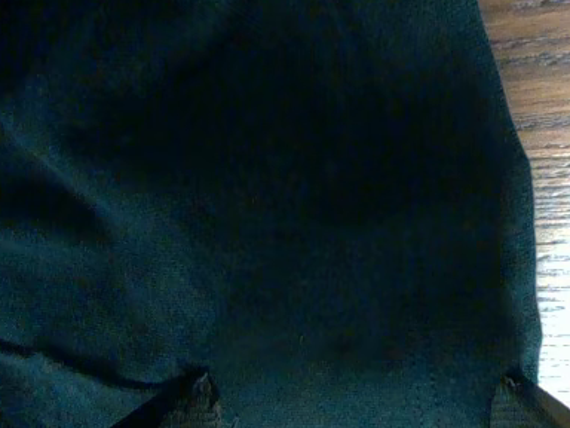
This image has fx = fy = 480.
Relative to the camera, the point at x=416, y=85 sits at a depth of 3.1 inches.
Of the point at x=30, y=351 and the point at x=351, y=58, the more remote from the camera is the point at x=30, y=351.
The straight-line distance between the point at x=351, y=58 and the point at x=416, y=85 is 0.5 inches.
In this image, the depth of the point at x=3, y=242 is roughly 4.5 inches.
